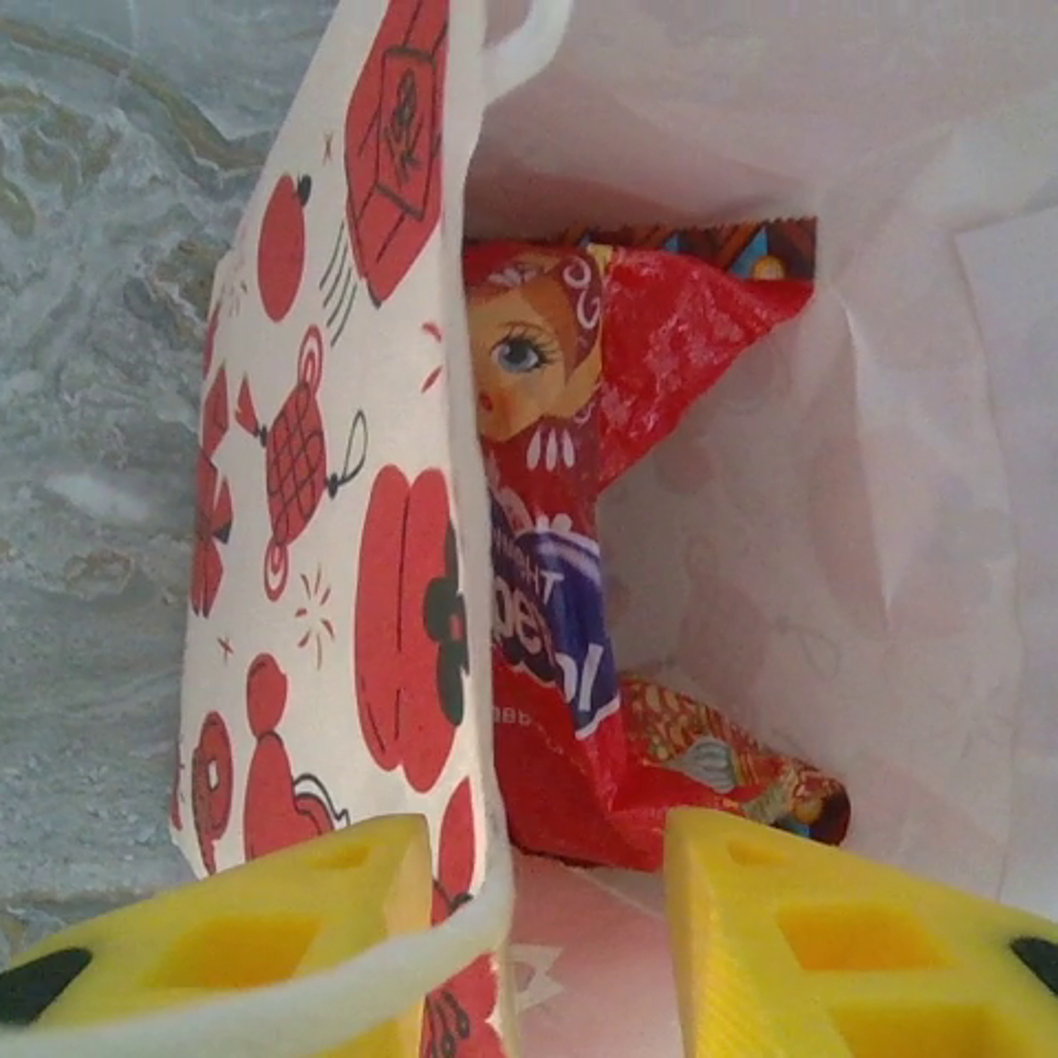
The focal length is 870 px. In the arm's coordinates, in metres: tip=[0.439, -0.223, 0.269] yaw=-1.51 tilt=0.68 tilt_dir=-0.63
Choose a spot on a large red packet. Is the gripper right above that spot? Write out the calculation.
Large red packet: pixel (565, 552)
Where the gripper would land: (233, 665)
Error right in the image ≈ 0.050 m
Error up in the image ≈ 0.036 m
Image right, in the arm's axes = (cos(yaw), sin(yaw)) = (cos(-1.51), sin(-1.51)) = (0.061, -0.998)
Image up, in the arm's axes = (-sin(yaw), cos(yaw)) = (0.998, 0.061)
Move = error right × image right + error up × image up = 0.050 × (0.061, -0.998) + 0.036 × (0.998, 0.061) = (0.039, -0.048) m
Target = tip + move = (0.439, -0.223) + (0.039, -0.048) = (0.478, -0.271) m
Length of the move = √(0.039² + (-0.048)²) = 0.062 m
Lined up (within 0.02 m)? 0.062 ≥ 0.02, so no
